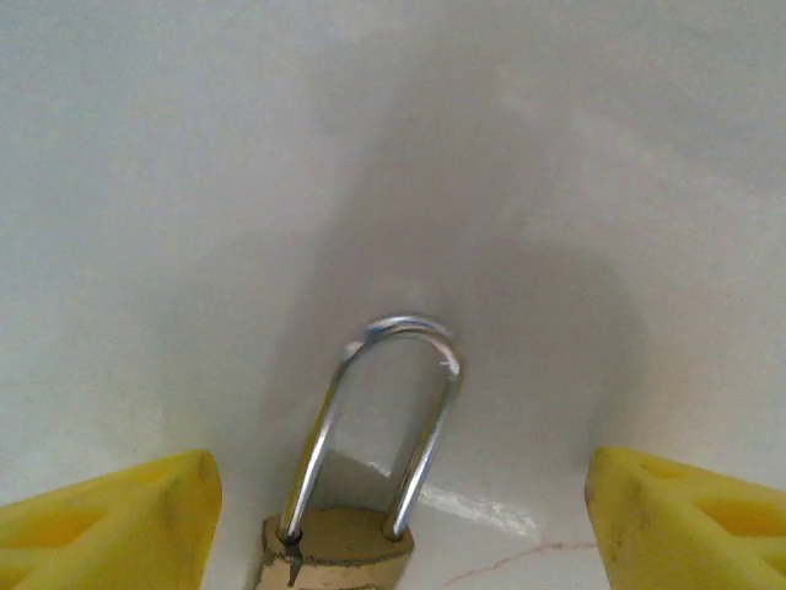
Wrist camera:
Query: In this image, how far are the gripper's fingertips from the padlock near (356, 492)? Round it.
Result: 0.01 m from the fingertips.
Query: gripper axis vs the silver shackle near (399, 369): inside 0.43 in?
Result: Nope.
